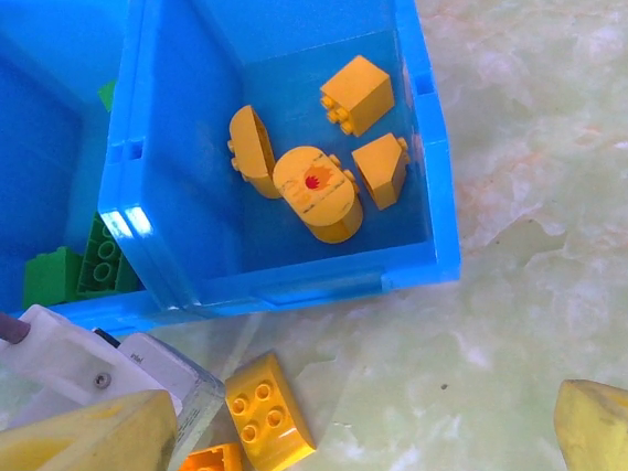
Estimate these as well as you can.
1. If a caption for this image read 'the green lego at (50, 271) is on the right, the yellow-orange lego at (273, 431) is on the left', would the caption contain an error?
Yes.
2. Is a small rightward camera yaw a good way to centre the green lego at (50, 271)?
No.
